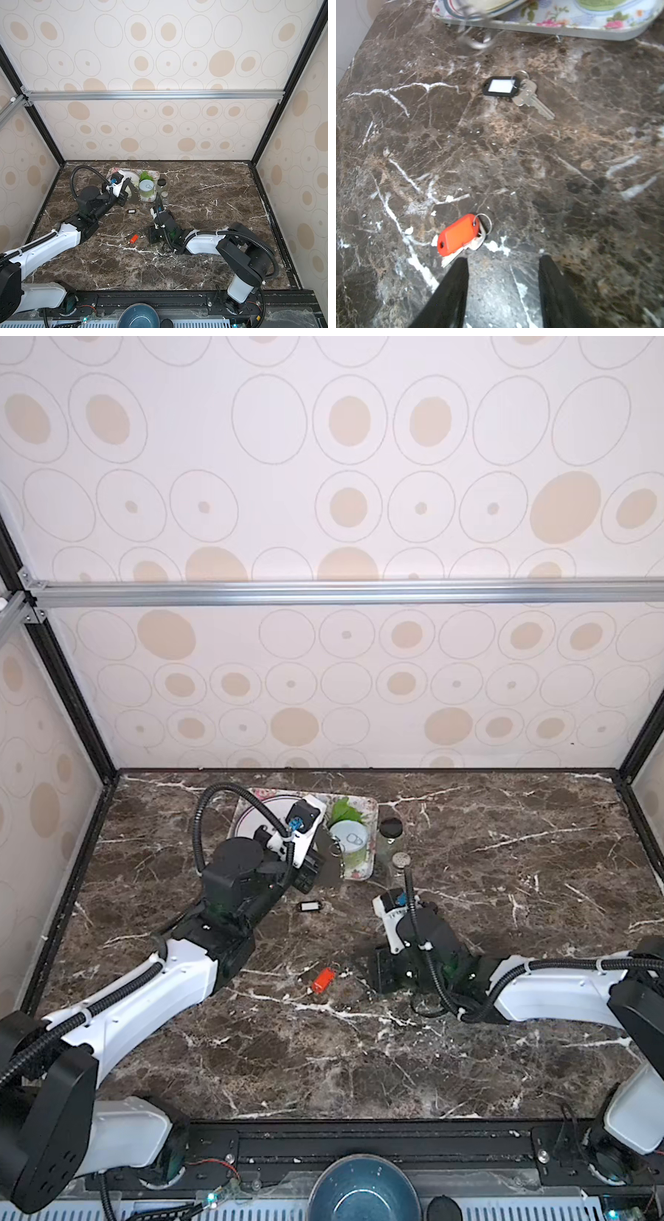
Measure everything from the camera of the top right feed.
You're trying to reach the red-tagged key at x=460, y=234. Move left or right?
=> Pretty sure it's left.
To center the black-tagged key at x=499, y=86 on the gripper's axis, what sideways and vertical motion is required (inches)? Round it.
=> Roughly 0 inches left and 3 inches up.
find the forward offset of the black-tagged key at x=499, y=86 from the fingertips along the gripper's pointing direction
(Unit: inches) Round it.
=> Roughly 6 inches.
